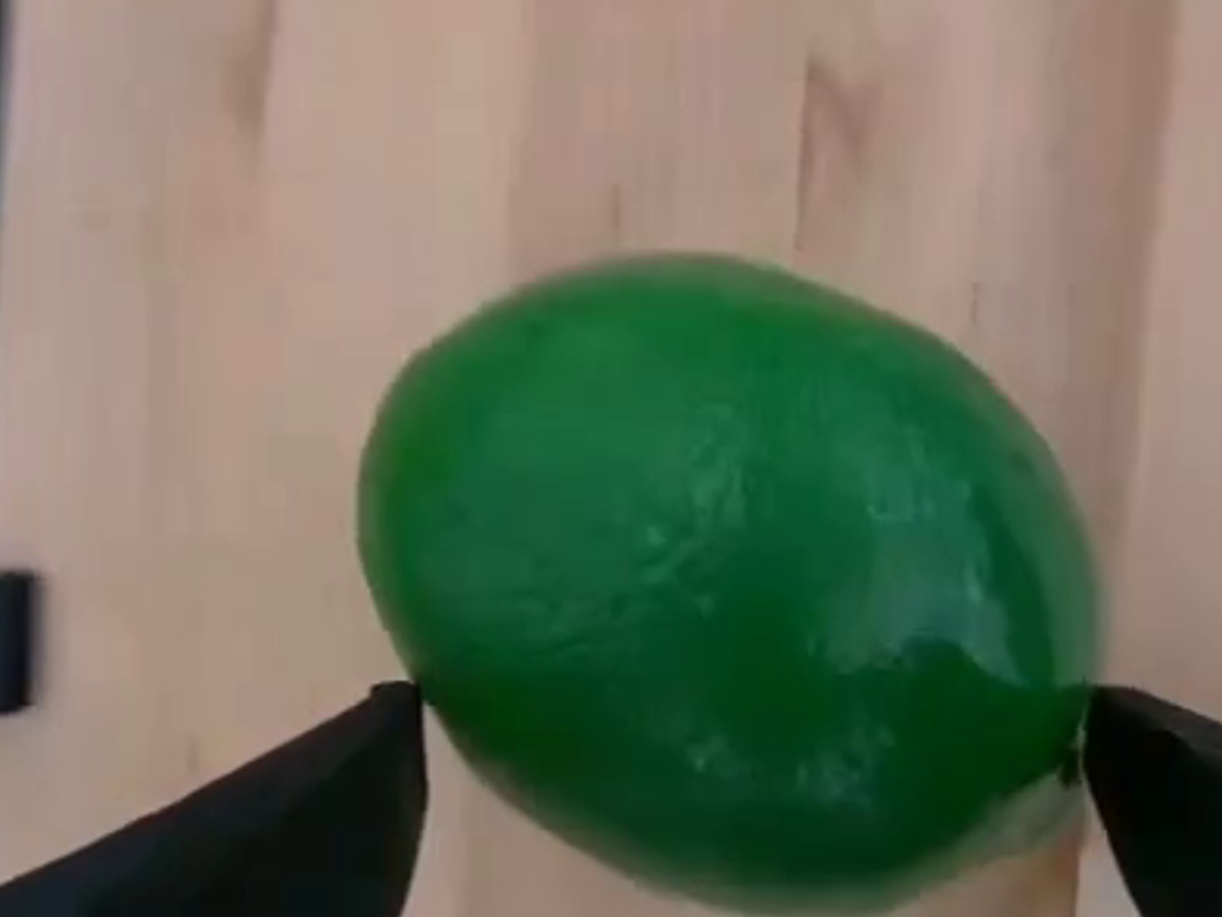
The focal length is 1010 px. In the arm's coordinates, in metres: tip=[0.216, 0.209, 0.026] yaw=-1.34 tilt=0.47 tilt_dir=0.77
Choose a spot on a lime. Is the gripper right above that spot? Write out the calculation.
Lime: pixel (729, 557)
Where the gripper would land: (775, 722)
Offset right in the picture: about 0.000 m
Offset up in the picture: about 0.017 m
Picture right, in the arm's axes = (cos(yaw), sin(yaw)) = (cos(-1.34), sin(-1.34)) = (0.229, -0.973)
Picture up, in the arm's axes = (-sin(yaw), cos(yaw)) = (0.973, 0.229)
Move = offset right * picture right + offset up * picture up = 0.000 * (0.229, -0.973) + 0.017 * (0.973, 0.229) = (0.017, 0.004) m
New position = tip + move = (0.216, 0.209) + (0.017, 0.004) = (0.233, 0.213) m
Length of the move = sqrt(0.017^2 + 0.004^2) = 0.017 m
Lined up (within 0.02 m)? 0.017 < 0.02, so yes
